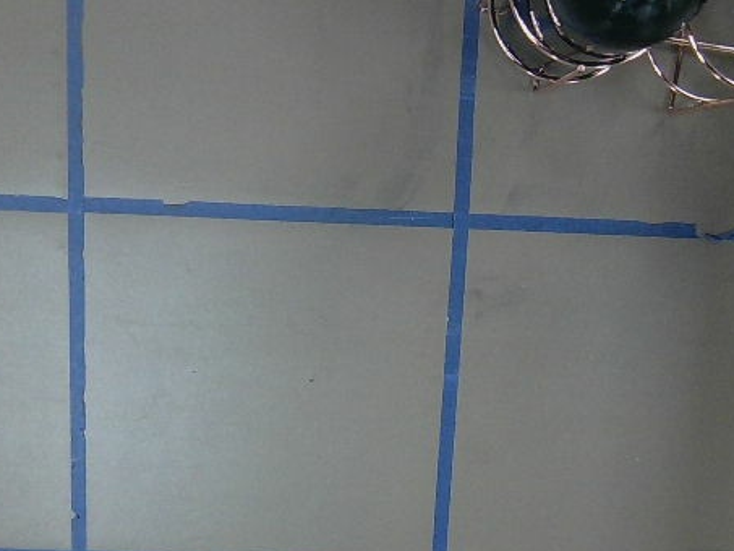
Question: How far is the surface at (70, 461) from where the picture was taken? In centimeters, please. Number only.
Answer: 50

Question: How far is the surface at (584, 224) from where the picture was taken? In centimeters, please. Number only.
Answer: 48

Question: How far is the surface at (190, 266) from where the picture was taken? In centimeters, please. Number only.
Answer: 49

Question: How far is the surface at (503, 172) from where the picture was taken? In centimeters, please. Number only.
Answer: 47

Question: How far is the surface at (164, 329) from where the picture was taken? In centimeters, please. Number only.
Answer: 49

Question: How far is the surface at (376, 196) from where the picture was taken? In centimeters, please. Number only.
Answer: 48

